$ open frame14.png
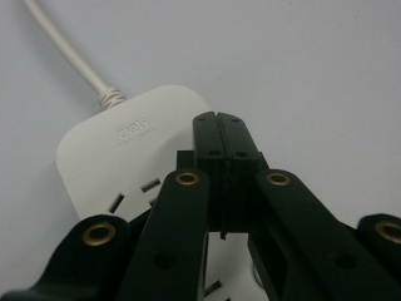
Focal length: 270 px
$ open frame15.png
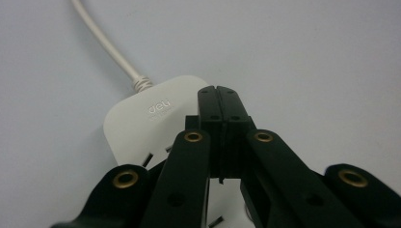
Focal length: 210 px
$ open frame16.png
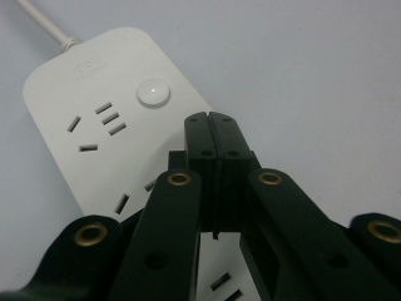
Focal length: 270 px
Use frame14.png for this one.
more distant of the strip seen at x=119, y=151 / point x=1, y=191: Point x=1, y=191.
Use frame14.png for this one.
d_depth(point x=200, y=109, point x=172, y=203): 5.5 cm.
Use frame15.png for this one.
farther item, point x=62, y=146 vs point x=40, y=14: Point x=40, y=14.
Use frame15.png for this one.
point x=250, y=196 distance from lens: 7.4 cm.
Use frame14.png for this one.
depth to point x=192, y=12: 19.1 cm.
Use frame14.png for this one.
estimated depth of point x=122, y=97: 13.2 cm.
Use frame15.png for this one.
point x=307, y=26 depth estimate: 21.7 cm.
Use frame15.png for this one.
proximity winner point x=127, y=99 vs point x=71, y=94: Point x=127, y=99.
